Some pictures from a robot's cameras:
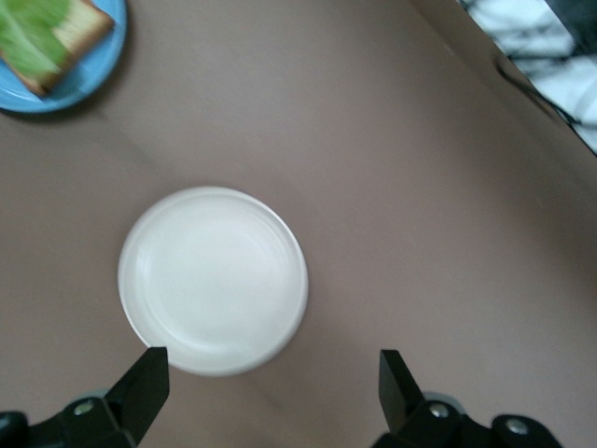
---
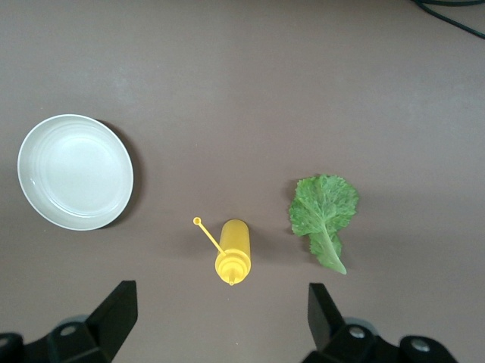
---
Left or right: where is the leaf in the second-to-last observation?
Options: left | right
left
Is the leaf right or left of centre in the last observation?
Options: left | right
right
